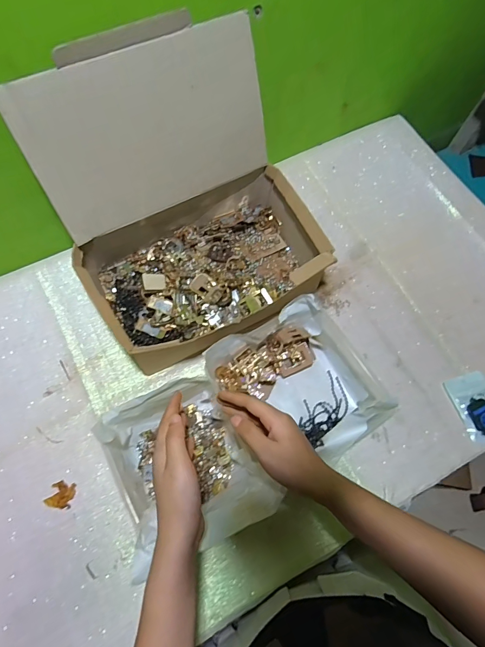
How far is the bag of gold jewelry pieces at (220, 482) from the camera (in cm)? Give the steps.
Endpoints: (132, 569), (285, 491)
Actual size ≈ 21.6 cm
Apparent size = √((285 - 132)² + (569 - 491)²) = 172 px
Focal length ≈ 370 px
Depth = focal length × actual size / apparent size = 370 × 21.6 / 172 = 46.5 cm
